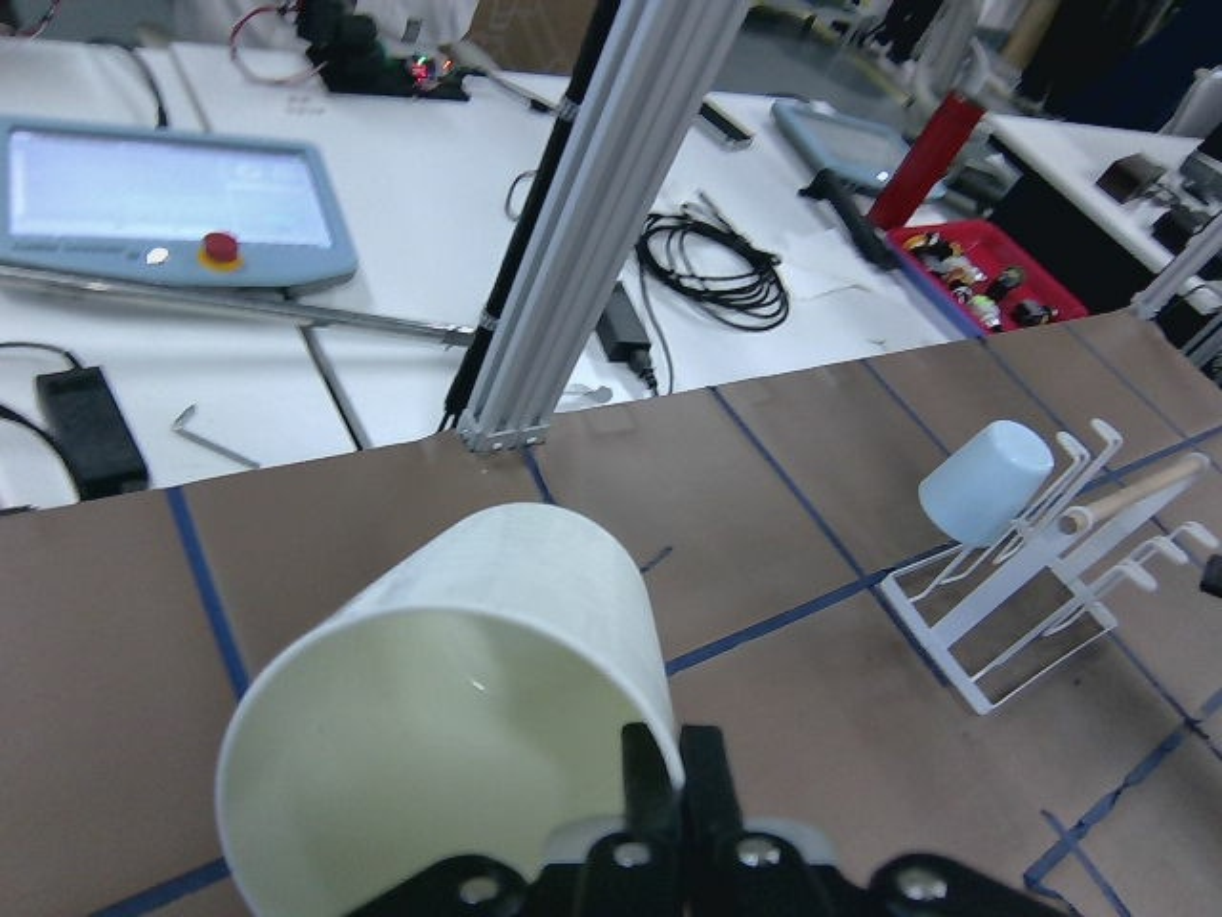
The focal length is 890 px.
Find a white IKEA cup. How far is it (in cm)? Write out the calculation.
Pixel: (974, 495)
Opposite edges: (940, 528), (1035, 434)
Size in the image = √((1035 − 940)² + (528 − 434)²) = 134 px
Physical size ≈ 10.3 cm
Distance from the camera = focal length × physical size / size in the image = 890 × 10.3 / 134 = 68.4 cm
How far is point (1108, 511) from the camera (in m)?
0.633
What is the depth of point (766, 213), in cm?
131.9
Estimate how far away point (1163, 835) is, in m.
0.692
